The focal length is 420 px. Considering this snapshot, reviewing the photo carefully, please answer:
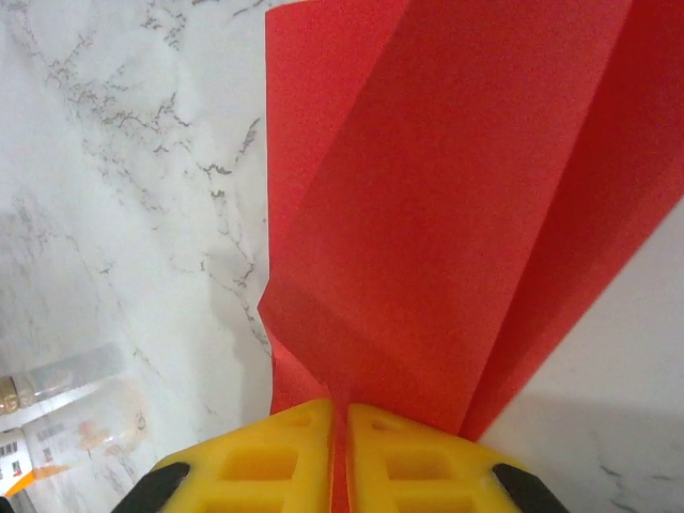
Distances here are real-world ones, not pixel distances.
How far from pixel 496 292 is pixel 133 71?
0.437 feet

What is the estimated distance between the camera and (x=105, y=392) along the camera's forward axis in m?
0.221

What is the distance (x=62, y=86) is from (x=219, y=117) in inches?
4.83

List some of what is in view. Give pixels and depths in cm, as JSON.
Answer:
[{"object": "paper", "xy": [460, 192], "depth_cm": 6.7}]

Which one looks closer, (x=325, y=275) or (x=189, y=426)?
(x=325, y=275)

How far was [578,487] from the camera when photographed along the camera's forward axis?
63mm

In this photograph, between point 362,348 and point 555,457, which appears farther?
point 362,348

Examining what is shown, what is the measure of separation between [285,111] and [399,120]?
0.029m

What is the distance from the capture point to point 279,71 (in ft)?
0.288

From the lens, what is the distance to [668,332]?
0.053m

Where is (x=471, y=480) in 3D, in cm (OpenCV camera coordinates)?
(1.9, 3.2, 6.0)

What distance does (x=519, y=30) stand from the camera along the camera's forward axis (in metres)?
0.056

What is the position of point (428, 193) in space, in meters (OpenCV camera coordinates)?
(0.014, -0.011, 0.071)

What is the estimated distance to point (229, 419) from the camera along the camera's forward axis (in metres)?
0.134

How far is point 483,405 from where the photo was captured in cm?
7.2

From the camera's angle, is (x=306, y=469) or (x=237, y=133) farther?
(x=237, y=133)

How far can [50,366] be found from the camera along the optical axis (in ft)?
0.988

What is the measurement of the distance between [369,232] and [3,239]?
1.230ft
